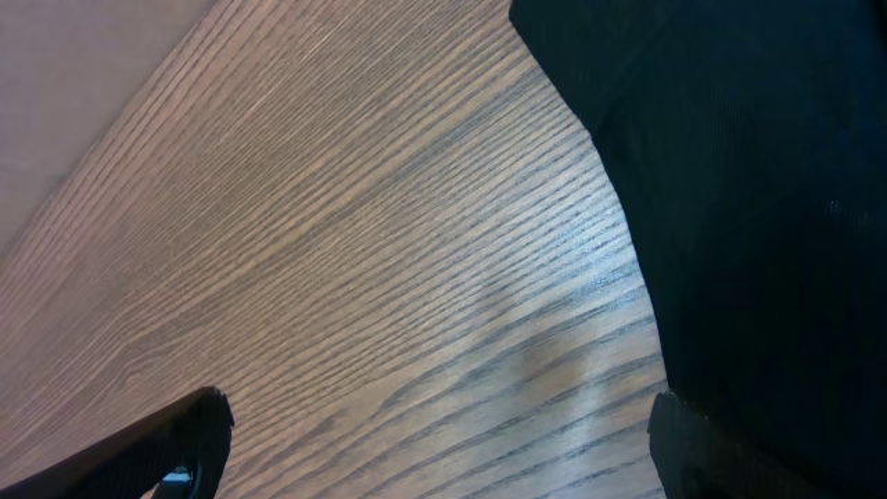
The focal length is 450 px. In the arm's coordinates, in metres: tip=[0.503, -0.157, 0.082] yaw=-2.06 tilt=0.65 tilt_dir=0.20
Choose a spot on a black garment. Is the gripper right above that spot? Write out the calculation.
Black garment: pixel (722, 90)
Spot straight below the gripper: (539, 349)
Error right in the image ≈ 0.063 m
Error up in the image ≈ 0.089 m
Image right, in the arm's axes = (cos(yaw), sin(yaw)) = (cos(-2.06), sin(-2.06)) = (-0.470, -0.883)
Image up, in the arm's axes = (-sin(yaw), cos(yaw)) = (0.883, -0.470)
Move = error right × image right + error up × image up = 0.063 × (-0.470, -0.883) + 0.089 × (0.883, -0.470) = (0.049, -0.097) m
Target = tip + move = (0.503, -0.157) + (0.049, -0.097) = (0.552, -0.254) m
Distance to move = √(0.049² + (-0.097)²) = 0.109 m
Lined up (within 0.02 m)? 0.109 ≥ 0.02, so no
